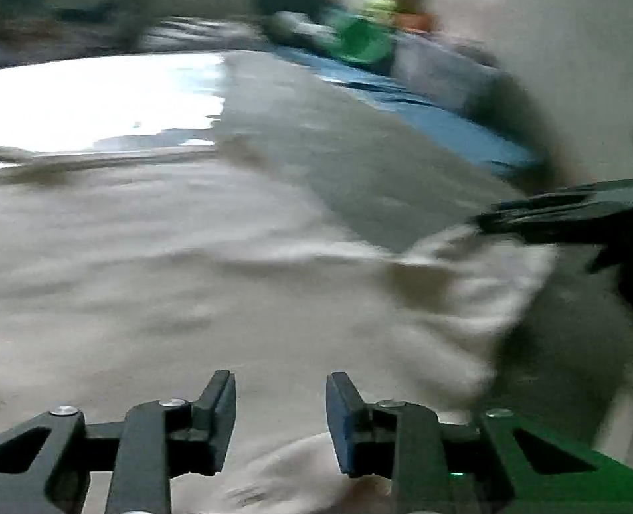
> Estimate the real-world distance between pixel x=121, y=238 and pixel x=311, y=196. (in mm)
I get 170mm.
> Distance between pixel x=19, y=350 and pixel x=16, y=422 please
(in mm)
Close to 43mm.
> Measure the straight-line distance from pixel x=291, y=505 to pixel x=404, y=256. (in mm)
That's roughly 237mm.
